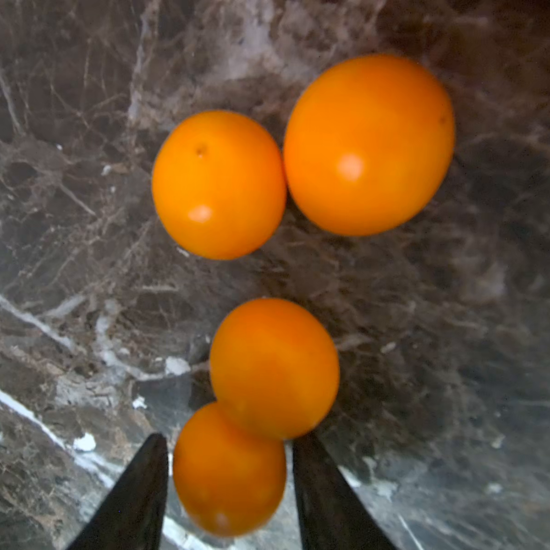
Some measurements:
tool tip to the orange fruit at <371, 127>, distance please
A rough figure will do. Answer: approx 9 cm
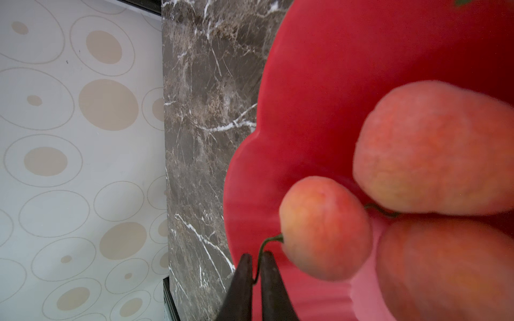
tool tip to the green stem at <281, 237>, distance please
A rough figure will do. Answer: approx 2 cm
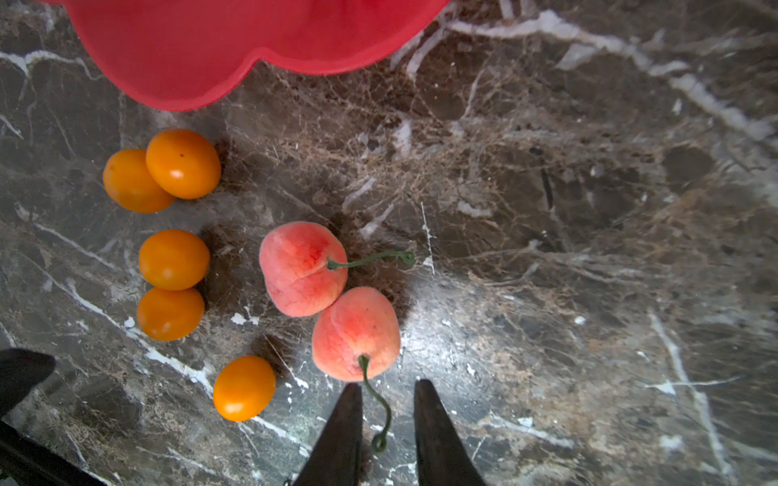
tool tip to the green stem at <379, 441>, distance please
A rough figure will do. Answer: approx 10 cm
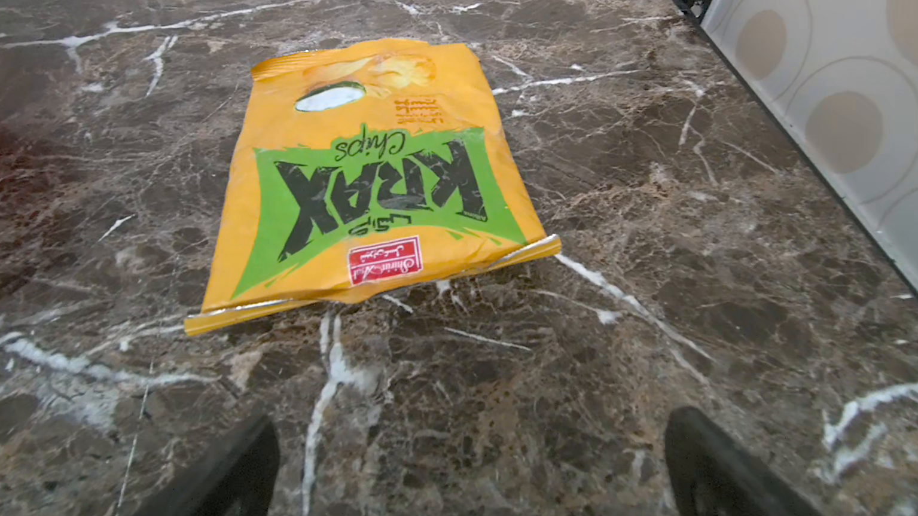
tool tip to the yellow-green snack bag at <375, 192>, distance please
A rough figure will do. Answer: approx 13 cm
